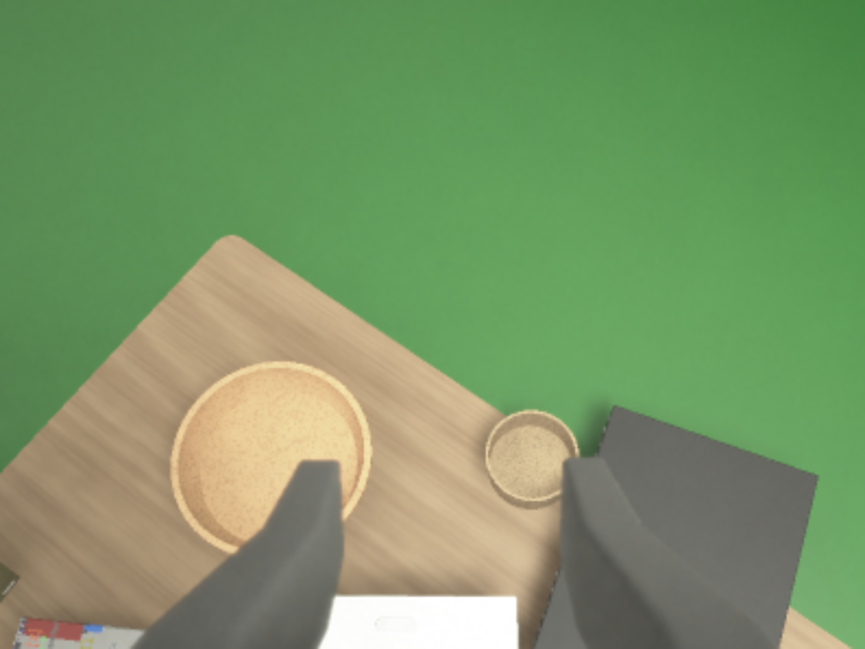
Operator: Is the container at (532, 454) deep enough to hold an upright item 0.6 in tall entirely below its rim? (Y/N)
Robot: Y.
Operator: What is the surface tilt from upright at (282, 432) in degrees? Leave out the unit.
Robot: 90
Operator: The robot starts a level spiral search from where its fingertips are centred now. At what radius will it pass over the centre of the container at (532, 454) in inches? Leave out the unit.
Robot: 4.2
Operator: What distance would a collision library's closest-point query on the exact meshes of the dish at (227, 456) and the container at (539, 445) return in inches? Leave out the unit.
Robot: 2.4
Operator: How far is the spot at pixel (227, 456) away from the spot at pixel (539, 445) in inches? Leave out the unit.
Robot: 6.8
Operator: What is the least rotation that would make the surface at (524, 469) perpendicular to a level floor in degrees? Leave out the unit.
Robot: 90
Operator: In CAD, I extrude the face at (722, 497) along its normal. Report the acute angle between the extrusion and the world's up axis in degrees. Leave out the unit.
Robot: 0
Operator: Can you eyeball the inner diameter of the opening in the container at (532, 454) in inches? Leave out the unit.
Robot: 1.8
